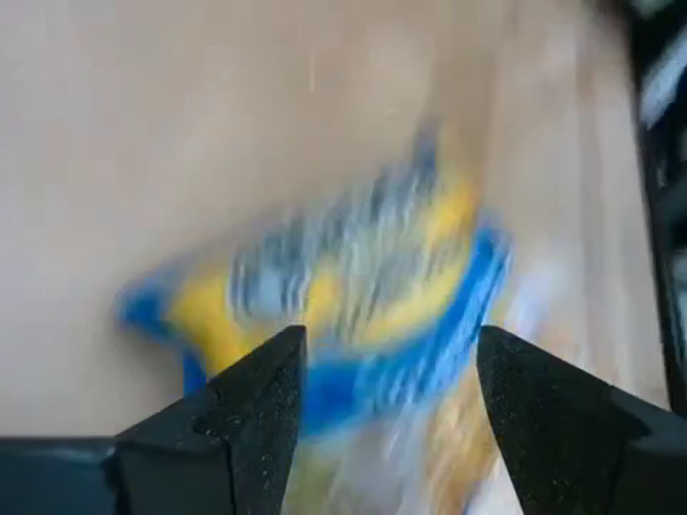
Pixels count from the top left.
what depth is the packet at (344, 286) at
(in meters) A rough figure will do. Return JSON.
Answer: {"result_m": 0.16}
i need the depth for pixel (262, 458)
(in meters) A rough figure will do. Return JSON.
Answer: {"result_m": 0.07}
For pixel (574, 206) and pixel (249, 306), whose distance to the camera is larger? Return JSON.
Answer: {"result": "pixel (574, 206)"}
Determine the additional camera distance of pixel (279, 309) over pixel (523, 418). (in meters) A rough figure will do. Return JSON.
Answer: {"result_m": 0.06}
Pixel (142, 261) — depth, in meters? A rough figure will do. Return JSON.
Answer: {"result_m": 0.12}
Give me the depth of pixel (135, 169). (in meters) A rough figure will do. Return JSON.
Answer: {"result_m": 0.13}
